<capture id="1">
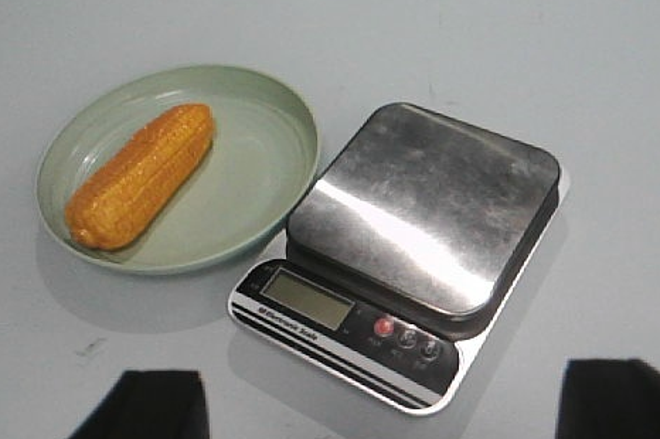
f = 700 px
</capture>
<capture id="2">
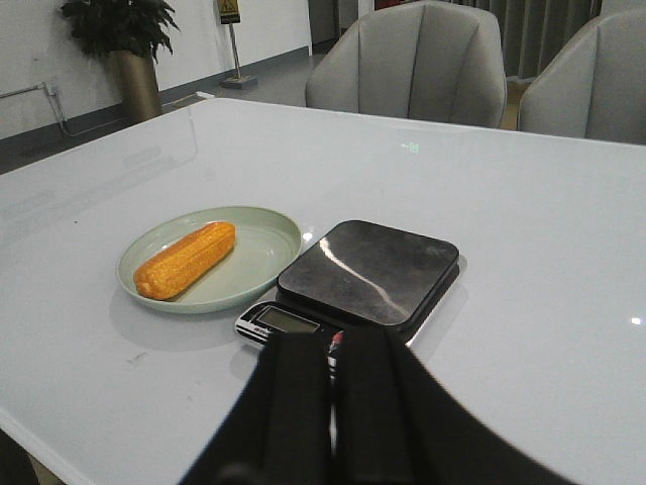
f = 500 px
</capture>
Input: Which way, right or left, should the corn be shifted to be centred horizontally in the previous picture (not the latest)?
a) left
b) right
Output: b
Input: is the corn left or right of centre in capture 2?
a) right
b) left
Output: b
